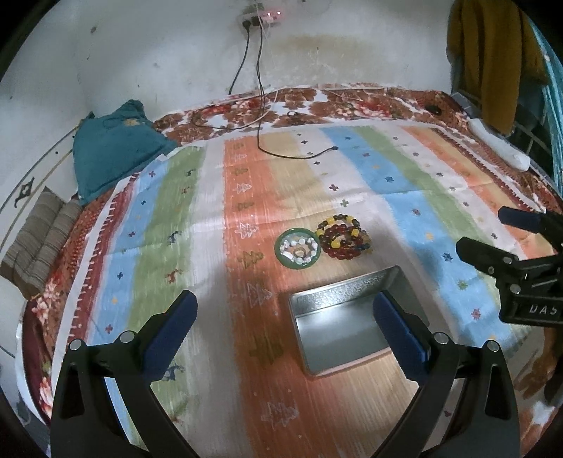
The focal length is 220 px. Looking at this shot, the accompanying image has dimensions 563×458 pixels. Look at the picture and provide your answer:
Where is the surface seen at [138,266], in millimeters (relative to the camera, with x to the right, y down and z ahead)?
(-276, 63, 336)

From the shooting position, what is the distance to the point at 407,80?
0.836 m

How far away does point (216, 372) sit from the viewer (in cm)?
21.3

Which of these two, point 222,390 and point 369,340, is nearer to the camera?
point 222,390

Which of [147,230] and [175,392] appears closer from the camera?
[175,392]

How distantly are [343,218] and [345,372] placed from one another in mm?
258

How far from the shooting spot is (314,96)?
809mm

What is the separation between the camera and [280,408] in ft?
0.605

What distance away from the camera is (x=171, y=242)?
0.365 meters

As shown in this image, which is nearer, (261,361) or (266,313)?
(261,361)

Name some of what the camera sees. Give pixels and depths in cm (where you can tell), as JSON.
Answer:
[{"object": "empty open metal tin", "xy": [347, 319], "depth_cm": 25.8}, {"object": "folded brown blanket", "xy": [39, 243]}, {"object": "black cable", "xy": [291, 157]}, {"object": "teal cloth", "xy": [113, 148], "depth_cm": 55.5}]

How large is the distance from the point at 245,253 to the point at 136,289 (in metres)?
0.210

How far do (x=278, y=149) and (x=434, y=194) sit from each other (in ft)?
1.389

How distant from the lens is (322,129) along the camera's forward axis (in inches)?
25.81

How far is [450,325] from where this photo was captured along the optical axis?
0.730ft

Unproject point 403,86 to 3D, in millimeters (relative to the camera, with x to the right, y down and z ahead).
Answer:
(659, -812, 865)

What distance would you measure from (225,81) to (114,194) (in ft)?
2.246

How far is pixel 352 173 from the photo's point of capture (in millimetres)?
474
